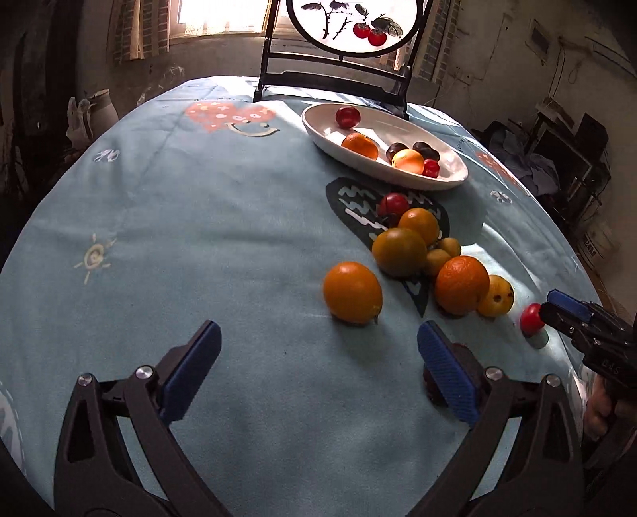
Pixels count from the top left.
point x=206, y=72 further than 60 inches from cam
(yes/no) No.
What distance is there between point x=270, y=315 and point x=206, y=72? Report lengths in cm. I'd say 121.7 centimeters.
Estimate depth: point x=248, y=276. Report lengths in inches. Its depth is about 6.4 inches.
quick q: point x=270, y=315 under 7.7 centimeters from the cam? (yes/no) No.
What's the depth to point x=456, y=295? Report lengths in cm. Around 15.0 centimeters.
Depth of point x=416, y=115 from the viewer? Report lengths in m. The camera is 0.593 meters from point x=416, y=115.
